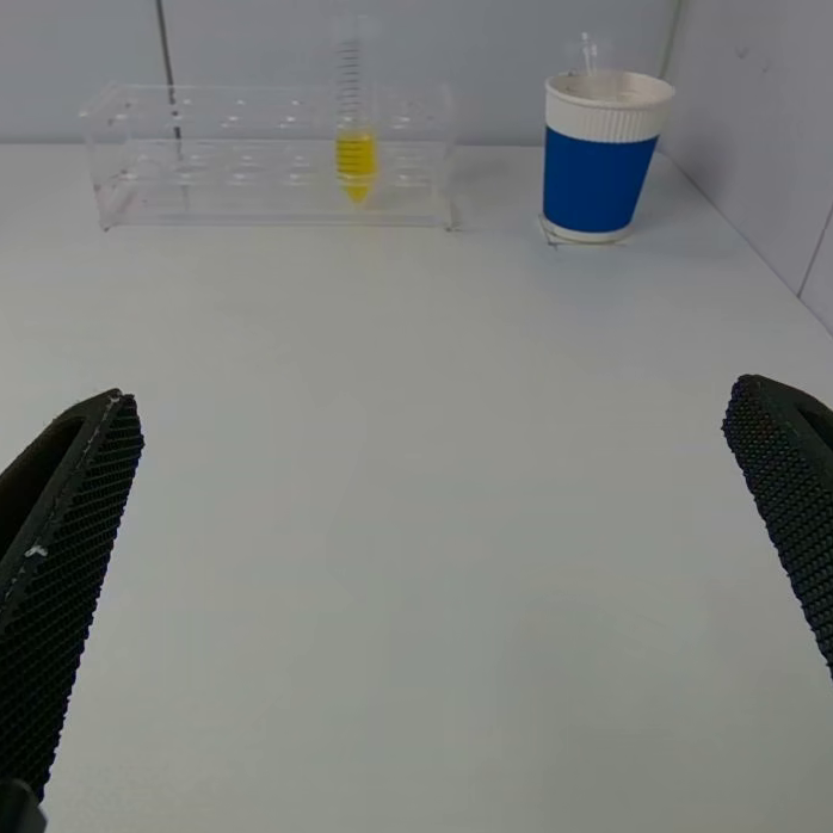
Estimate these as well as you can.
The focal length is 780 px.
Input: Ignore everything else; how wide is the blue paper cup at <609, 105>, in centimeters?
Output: 6.2
